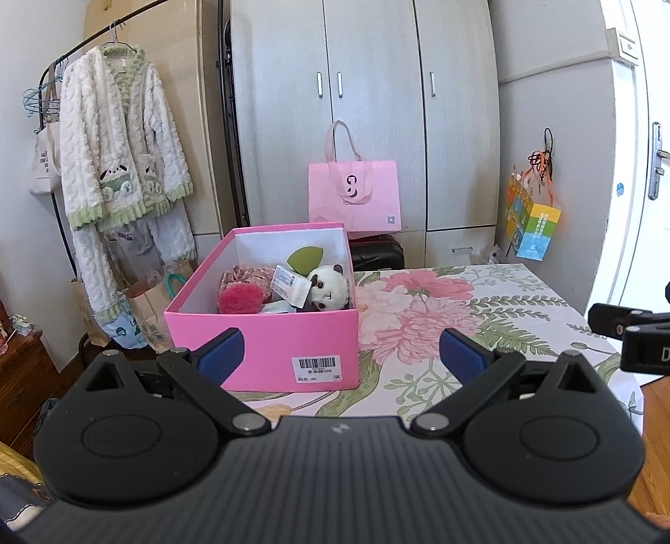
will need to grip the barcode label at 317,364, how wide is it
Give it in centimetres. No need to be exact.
5 centimetres
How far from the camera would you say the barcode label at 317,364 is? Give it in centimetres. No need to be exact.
31 centimetres
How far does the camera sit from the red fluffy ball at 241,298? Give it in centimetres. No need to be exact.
40 centimetres
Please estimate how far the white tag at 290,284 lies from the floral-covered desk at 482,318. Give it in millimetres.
293 millimetres
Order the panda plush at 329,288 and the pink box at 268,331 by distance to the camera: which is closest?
The pink box
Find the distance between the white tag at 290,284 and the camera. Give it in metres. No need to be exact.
0.44 metres
